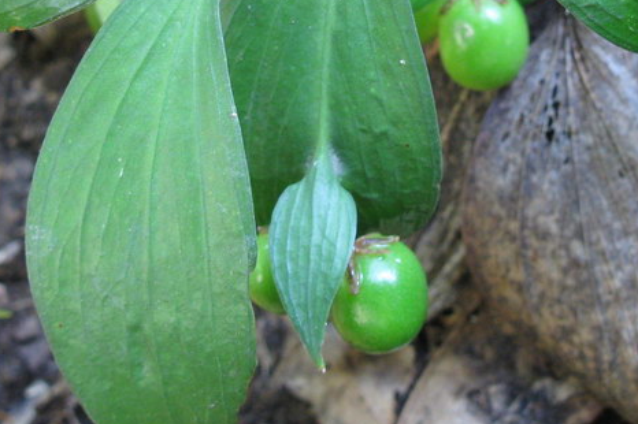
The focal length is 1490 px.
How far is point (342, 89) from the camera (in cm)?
18.5
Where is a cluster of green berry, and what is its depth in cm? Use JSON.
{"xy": [363, 293], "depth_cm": 17.9}
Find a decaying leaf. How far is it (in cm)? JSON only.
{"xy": [598, 242], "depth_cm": 20.8}
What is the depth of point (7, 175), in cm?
26.3
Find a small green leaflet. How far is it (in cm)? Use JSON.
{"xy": [151, 215], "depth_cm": 16.9}
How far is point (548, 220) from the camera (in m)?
0.211
